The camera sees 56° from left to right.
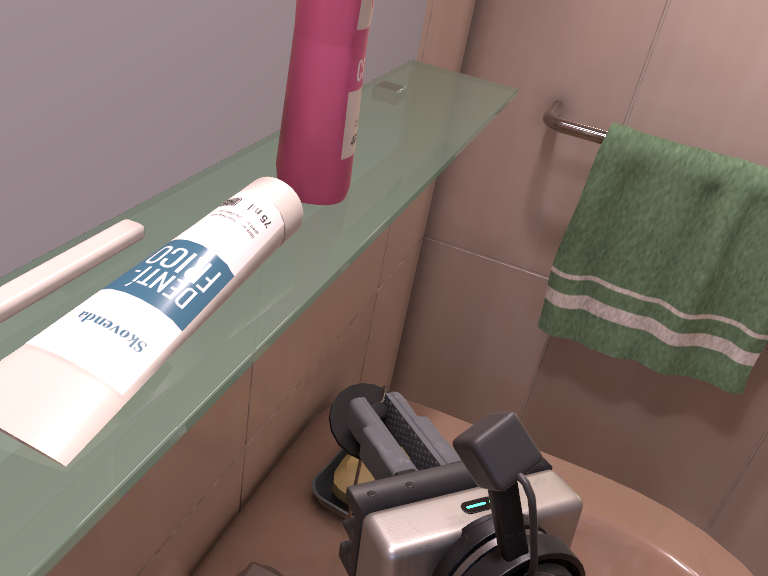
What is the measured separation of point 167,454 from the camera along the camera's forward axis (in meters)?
0.49

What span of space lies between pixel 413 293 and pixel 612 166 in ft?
1.26

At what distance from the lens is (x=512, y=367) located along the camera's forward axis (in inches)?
42.50

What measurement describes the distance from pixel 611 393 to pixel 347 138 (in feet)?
2.58

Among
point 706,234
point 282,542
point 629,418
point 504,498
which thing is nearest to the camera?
point 504,498

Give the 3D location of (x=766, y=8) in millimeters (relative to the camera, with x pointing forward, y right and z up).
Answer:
(761, 407, 298)

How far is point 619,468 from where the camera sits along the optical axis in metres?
1.09

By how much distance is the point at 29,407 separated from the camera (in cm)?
21.8

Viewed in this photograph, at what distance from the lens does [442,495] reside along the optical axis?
349 mm

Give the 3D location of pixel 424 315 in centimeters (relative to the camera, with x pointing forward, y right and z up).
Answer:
(109.7, 6.2, -4.2)

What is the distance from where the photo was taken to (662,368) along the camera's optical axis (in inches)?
34.68

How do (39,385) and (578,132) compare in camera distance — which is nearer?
(39,385)

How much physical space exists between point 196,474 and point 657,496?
794 millimetres

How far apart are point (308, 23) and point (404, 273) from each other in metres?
0.67

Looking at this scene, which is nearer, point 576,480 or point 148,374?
point 148,374

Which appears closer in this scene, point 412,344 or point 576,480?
point 576,480

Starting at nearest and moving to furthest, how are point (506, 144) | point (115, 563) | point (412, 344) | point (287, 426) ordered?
point (115, 563)
point (287, 426)
point (506, 144)
point (412, 344)

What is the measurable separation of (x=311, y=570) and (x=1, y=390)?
0.46 m

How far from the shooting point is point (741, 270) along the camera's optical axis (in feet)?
2.64

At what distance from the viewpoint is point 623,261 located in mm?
844

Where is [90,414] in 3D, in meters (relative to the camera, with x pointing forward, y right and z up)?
(0.221, -0.091, -0.039)

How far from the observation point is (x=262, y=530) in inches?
25.72

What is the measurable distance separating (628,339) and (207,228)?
0.70 meters
